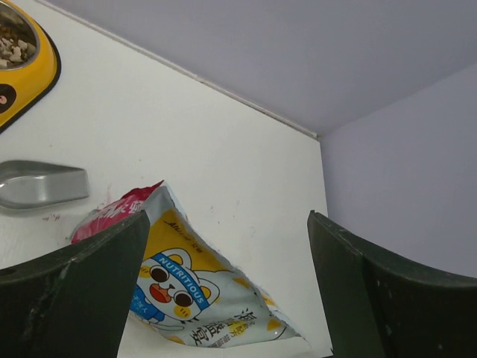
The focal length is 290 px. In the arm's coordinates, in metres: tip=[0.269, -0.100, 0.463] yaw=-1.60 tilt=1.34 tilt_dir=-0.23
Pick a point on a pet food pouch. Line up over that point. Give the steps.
Pet food pouch: at (192, 297)
Going straight down, the gripper lands at: (60, 275)
Gap right in the picture ≈ 0.125 m
Gap up in the picture ≈ -0.034 m
Picture right, in the arm's axes = (cos(yaw), sin(yaw)) = (cos(-1.60), sin(-1.60)) = (-0.029, -1.000)
Picture up, in the arm's axes = (-sin(yaw), cos(yaw)) = (1.000, -0.029)
Move = gap right × picture right + gap up × picture up = 0.125 × (-0.029, -1.000) + (-0.034) × (1.000, -0.029) = (-0.038, -0.124) m
Goal = tip + move = (0.269, -0.100) + (-0.038, -0.124) = (0.231, -0.224) m
Length of the move = √((-0.038)² + (-0.124)²) = 0.130 m
Already lined up (within 0.02 m)? 0.130 ≥ 0.02, so no
